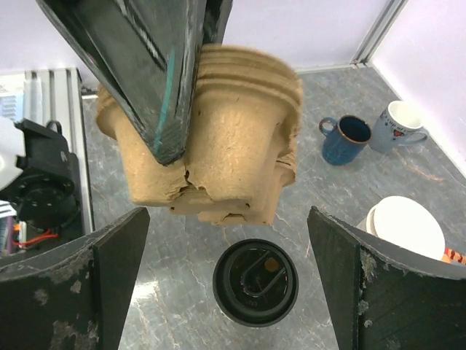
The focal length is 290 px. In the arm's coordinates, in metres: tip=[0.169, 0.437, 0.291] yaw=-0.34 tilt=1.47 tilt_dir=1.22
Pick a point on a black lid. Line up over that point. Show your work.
Black lid: pixel (255, 273)
Going straight down, the gripper lands at: (228, 215)
Error right in the image ≈ 0.053 m
Error up in the image ≈ 0.015 m, ignoring height (the point only appears below the landing spot because of the viewpoint)
Image right, in the arm's axes = (cos(yaw), sin(yaw)) = (cos(-0.34), sin(-0.34)) = (0.943, -0.333)
Image up, in the arm's axes = (-sin(yaw), cos(yaw)) = (0.333, 0.943)
Move = error right × image right + error up × image up = 0.053 × (0.943, -0.333) + 0.015 × (0.333, 0.943) = (0.055, -0.004) m
Goal = tip + move = (0.169, 0.437) + (0.055, -0.004) = (0.224, 0.433) m
Distance to move = √(0.055² + (-0.004)²) = 0.055 m
Lined up before moving (within 0.02 m)? 0.055 ≥ 0.02, so no
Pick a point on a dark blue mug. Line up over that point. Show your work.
Dark blue mug: pixel (340, 149)
Going straight down, the gripper lands at: (228, 215)
Error right in the image ≈ 0.234 m
Error up in the image ≈ 0.253 m
Image right, in the arm's axes = (cos(yaw), sin(yaw)) = (cos(-0.34), sin(-0.34)) = (0.943, -0.333)
Image up, in the arm's axes = (-sin(yaw), cos(yaw)) = (0.333, 0.943)
Move = error right × image right + error up × image up = 0.234 × (0.943, -0.333) + 0.253 × (0.333, 0.943) = (0.305, 0.161) m
Goal = tip + move = (0.169, 0.437) + (0.305, 0.161) = (0.474, 0.598) m
Distance to move = √(0.305² + 0.161²) = 0.345 m
Lined up before moving (within 0.02 m)? 0.345 ≥ 0.02, so no
